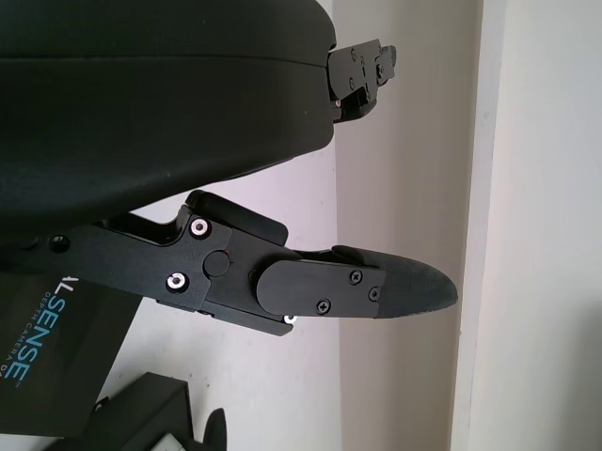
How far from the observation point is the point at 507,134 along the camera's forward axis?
1.454 feet

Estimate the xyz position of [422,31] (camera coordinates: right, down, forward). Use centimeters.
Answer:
(14.3, -22.4, 42.9)

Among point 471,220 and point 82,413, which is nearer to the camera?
point 82,413

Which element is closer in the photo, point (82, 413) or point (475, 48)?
point (82, 413)

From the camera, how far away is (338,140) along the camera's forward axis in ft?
1.633

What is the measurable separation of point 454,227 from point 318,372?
0.838ft

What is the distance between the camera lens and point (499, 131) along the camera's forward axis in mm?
444

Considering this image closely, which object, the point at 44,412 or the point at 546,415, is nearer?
the point at 44,412

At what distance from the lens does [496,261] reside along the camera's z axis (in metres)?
0.483

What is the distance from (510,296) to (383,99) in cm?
31.0

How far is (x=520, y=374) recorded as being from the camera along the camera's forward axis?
1.670 feet

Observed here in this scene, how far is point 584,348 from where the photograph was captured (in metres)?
0.474

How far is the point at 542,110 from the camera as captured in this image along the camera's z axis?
1.402ft

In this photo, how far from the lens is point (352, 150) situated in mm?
494

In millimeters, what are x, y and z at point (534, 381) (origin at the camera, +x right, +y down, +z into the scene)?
(323, 220, 505)

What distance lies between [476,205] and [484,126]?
0.294 ft

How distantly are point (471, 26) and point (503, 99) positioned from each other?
0.301 ft

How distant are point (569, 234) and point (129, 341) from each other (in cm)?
49.3

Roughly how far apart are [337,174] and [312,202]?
82 mm

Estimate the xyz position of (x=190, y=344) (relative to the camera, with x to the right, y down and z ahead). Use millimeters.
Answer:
(-79, 87, 262)

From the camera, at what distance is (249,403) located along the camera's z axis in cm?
33.6
